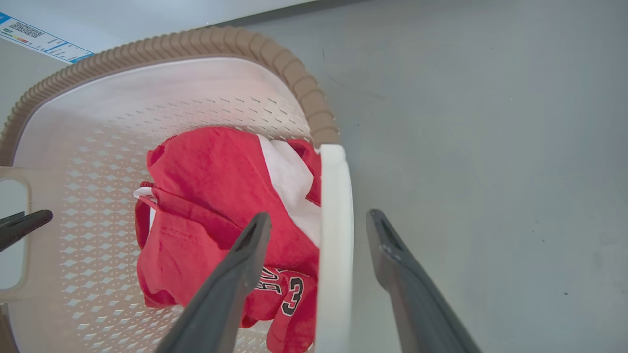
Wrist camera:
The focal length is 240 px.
**Question:** If you measured straight from the surface at (329, 40) to the surface at (73, 206) with a ruler, what would you get? Measure in mm. Return JSON.
**Answer:** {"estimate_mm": 290}

**Question:** Find the distance between the surface at (73, 206) and the camera. Measure in mm. Return JSON.
**Answer:** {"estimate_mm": 212}

**Question:** What distance separates the surface at (411, 52) from the camera? Measure in mm. Return JSON.
**Answer:** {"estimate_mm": 204}

**Question:** So which is further, the surface at (329, 40) or the surface at (457, 137)? Return JSON.
**Answer:** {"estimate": "surface at (329, 40)"}

**Question:** I want to know how far the surface at (345, 47) is from the camera. Measure in mm. Return JSON.
**Answer:** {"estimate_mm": 226}

**Question:** Say the depth of the surface at (436, 41). Measure in mm. Return JSON.
**Answer:** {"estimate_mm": 197}

**Question:** Give me the depth of the surface at (378, 63). Measure in mm. Return JSON.
**Answer:** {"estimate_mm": 214}

